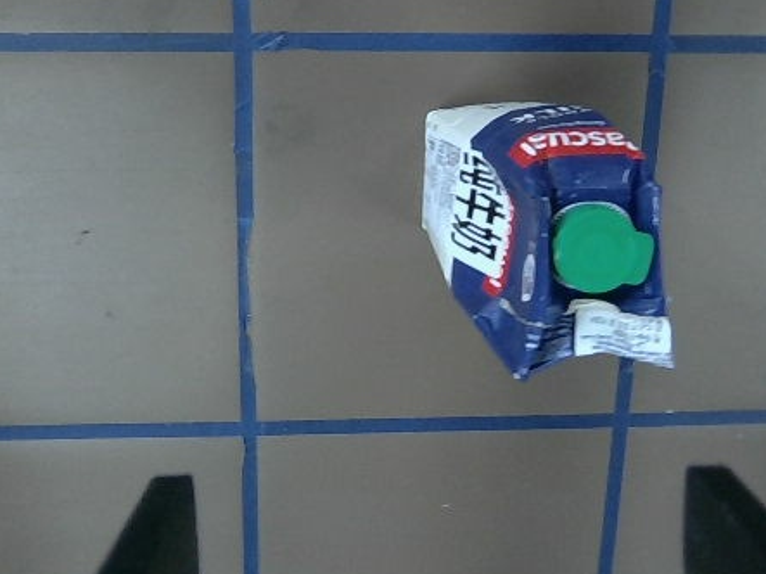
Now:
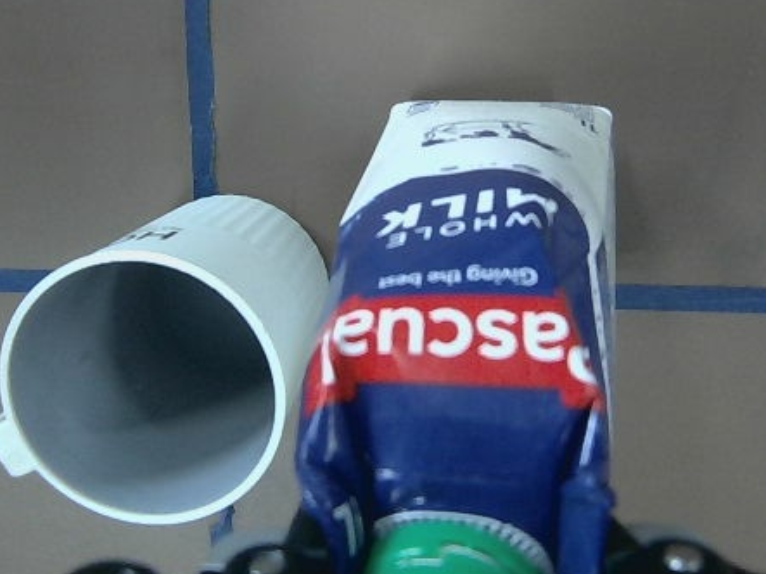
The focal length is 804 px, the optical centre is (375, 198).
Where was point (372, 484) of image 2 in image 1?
moved
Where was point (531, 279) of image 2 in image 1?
out of view
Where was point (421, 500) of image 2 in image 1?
moved
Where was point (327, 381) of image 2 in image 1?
moved
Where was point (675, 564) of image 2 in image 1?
on the gripper
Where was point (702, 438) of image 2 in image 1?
[152, 142]
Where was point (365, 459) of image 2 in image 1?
moved
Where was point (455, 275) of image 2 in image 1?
out of view
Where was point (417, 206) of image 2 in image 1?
out of view
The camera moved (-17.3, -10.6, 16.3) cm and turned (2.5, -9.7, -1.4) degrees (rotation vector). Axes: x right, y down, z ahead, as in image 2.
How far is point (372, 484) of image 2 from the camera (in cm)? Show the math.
Match in image 1: it moved, so can't triangulate
Depth by eye ≈ 13.0 cm
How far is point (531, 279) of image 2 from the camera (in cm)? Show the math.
Match in image 1: out of view, so can't triangulate
Depth by eye ≈ 14.0 cm
